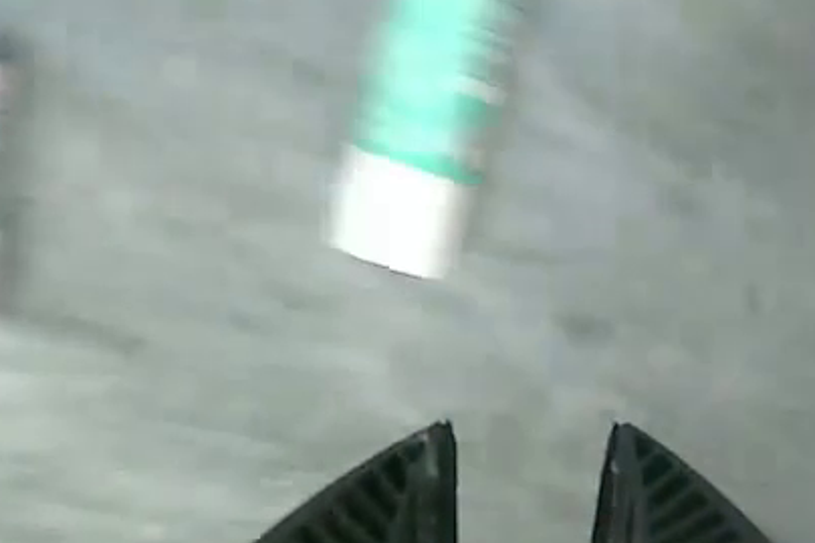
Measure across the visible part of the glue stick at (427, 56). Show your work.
Physical size ≈ 2.8 cm
Edges: (374, 45), (502, 72)
Apparent size = √((502 − 374)² + (72 − 45)²) = 131 px
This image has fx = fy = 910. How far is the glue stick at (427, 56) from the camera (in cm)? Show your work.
Distance from the camera = focal length × physical size ÷ apparent size = 910 × 2.8 ÷ 131 = 19.5 cm
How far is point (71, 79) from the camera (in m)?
0.197
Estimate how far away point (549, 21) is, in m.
0.196
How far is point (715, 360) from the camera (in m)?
0.217
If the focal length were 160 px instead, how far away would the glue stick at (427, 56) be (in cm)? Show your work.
Distance from the camera = focal length × physical size ÷ apparent size = 160 × 2.8 ÷ 131 = 3.4 cm
